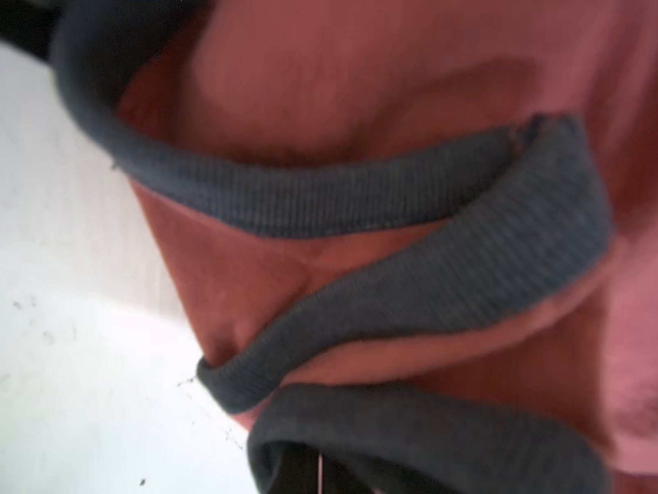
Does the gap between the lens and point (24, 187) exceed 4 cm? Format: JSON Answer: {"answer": true}
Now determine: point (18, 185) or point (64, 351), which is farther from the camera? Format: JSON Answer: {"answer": "point (64, 351)"}
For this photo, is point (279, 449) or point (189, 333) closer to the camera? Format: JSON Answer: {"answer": "point (279, 449)"}
